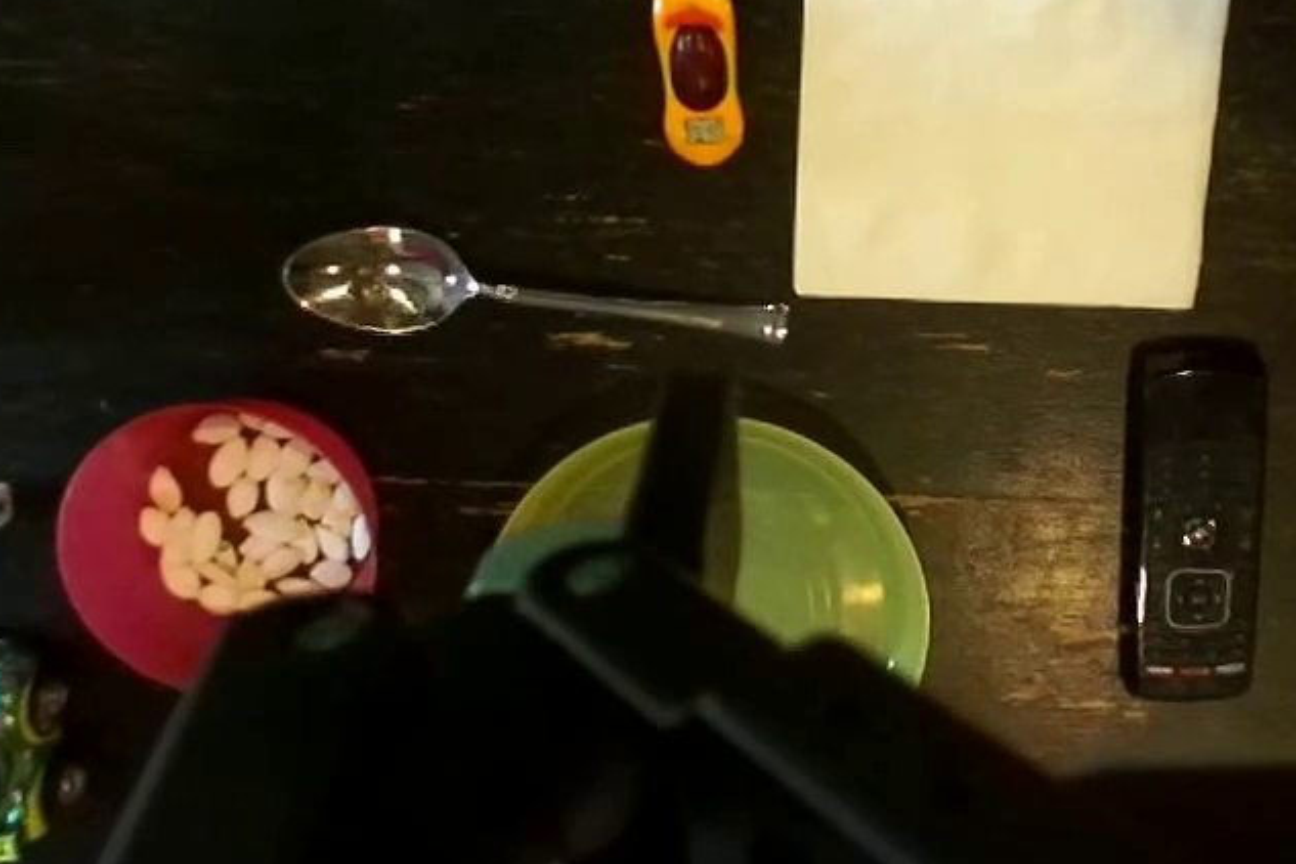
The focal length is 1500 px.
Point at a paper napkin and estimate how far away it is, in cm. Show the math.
Pixel: (1016, 91)
Endpoints: (799, 84), (1219, 99)
Size in the image = √((1219 − 799)² + (99 − 84)²) = 420 px
Real size ≈ 16.7 cm
Distance = focal length × real size / size in the image = 1500 × 16.7 / 420 = 59.6 cm
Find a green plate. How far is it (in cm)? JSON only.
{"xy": [838, 543], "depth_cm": 63.0}
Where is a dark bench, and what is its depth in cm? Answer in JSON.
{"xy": [361, 31], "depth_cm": 58.0}
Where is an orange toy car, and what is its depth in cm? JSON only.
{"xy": [699, 70], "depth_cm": 58.3}
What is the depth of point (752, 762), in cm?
8.8
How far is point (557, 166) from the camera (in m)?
0.594
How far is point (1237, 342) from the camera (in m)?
0.622
